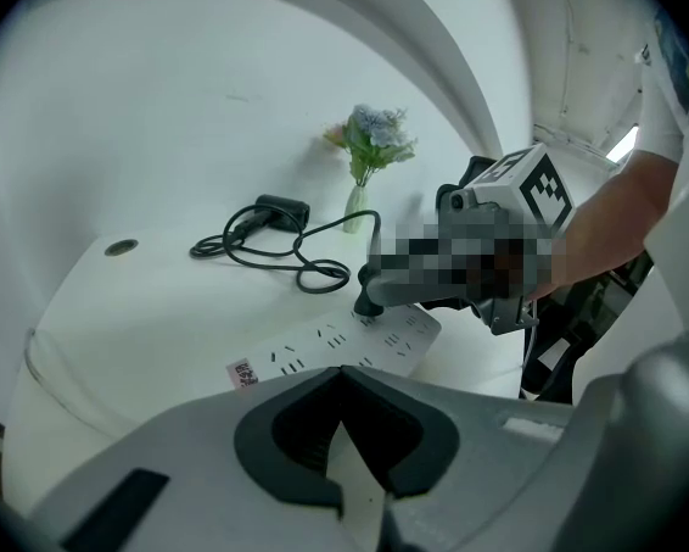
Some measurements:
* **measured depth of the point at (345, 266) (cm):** 32.1
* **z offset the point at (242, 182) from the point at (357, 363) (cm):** 24.7
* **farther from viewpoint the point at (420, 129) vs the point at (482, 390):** point at (420, 129)
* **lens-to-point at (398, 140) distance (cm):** 33.0
